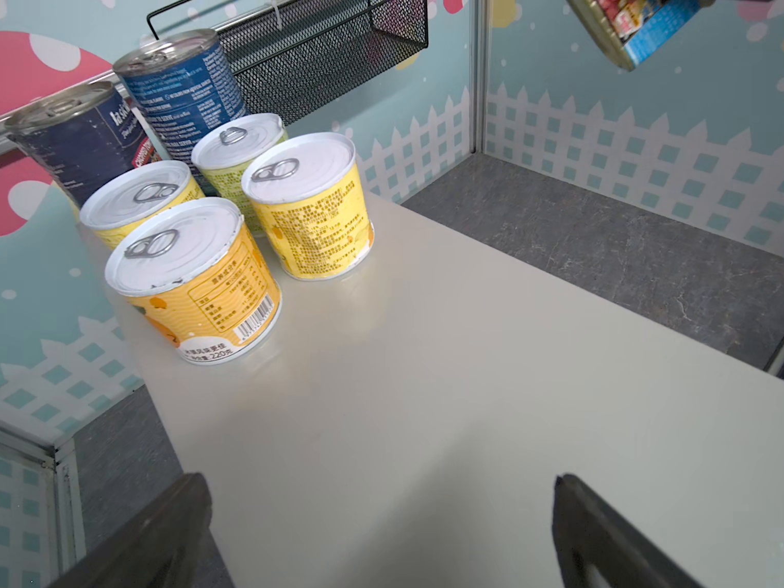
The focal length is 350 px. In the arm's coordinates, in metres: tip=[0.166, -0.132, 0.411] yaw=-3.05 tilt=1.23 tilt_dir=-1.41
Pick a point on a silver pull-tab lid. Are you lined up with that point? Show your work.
Silver pull-tab lid: pixel (279, 170)
Spot straight below the gripper: (402, 542)
Gap right in the image: about -0.060 m
Gap up in the image: about 0.182 m
Image right, in the arm's axes = (cos(yaw), sin(yaw)) = (cos(-3.05), sin(-3.05)) = (-0.996, -0.091)
Image up, in the arm's axes = (-sin(yaw), cos(yaw)) = (0.091, -0.996)
Move = gap right * image right + gap up * image up = -0.060 * (-0.996, -0.091) + 0.182 * (0.091, -0.996) = (0.076, -0.176) m
Goal = tip + move = (0.166, -0.132) + (0.076, -0.176) = (0.242, -0.308) m
Length of the move = sqrt(0.076^2 + (-0.176)^2) = 0.192 m
Lined up (within 0.02 m)? 0.192 >= 0.02, so no
